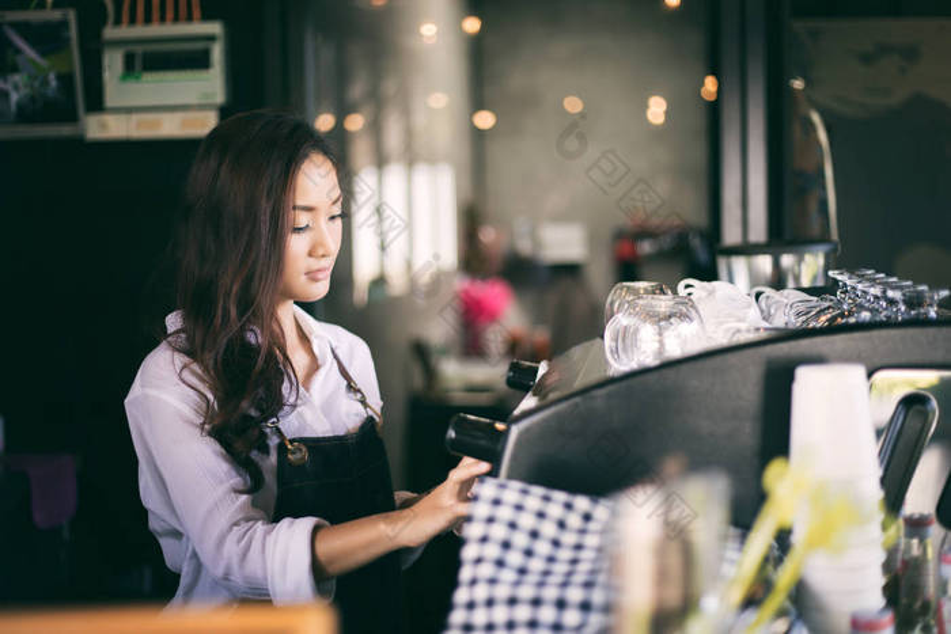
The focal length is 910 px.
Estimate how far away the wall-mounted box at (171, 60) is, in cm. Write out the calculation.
Edge pixels: (101, 65), (225, 65)
Actual span ≈ 35.1 cm
Span in the image = 225 - 101 = 124 px
Depth = focal length × actual span / span in the image = 910 × 35.1 / 124 = 257.6 cm
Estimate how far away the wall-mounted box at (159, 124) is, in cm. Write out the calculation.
Edge pixels: (83, 128), (218, 122)
Actual span ≈ 38.6 cm
Span in the image = √((218 - 83)² + (128 - 122)²) = 135 px
Depth = focal length × actual span / span in the image = 910 × 38.6 / 135 = 260.2 cm
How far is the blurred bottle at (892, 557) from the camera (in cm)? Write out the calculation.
Edge pixels: (896, 519), (891, 607)
Actual span ≈ 9.2 cm
Span in the image = √((896 - 891)² + (607 - 519)²) = 88 px
Depth = focal length × actual span / span in the image = 910 × 9.2 / 88 = 95.1 cm
